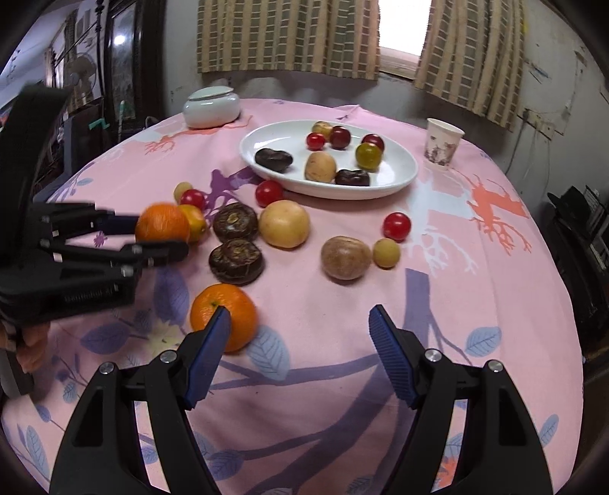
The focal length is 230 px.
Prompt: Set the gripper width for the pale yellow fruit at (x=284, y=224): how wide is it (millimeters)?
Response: Probably around 45 mm.

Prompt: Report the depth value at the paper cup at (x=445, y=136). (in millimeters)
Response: Around 308 mm.

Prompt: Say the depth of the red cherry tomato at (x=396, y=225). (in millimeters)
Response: 216 mm from the camera.

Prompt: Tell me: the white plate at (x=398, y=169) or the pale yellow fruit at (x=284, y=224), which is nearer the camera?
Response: The pale yellow fruit is nearer the lens.

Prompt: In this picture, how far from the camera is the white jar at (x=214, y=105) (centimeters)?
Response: 41.2 cm or so.

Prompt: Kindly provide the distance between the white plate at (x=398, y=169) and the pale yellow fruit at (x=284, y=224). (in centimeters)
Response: Just about 21.9 cm.

